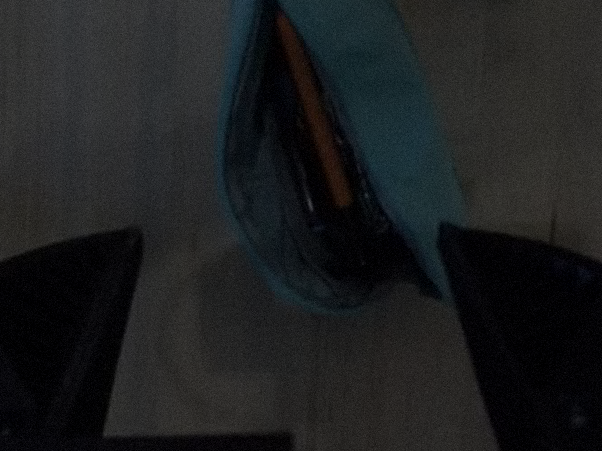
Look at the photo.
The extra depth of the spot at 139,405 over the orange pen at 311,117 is 6.7 cm.
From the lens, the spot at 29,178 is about 41.2 cm away.
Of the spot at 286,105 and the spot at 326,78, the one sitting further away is the spot at 286,105.
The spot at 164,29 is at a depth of 39.6 cm.
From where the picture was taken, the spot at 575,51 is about 37.4 cm away.
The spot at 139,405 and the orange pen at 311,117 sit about 21.1 cm from each other.
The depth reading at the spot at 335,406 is 40.3 cm.
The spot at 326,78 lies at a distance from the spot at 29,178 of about 21.4 cm.
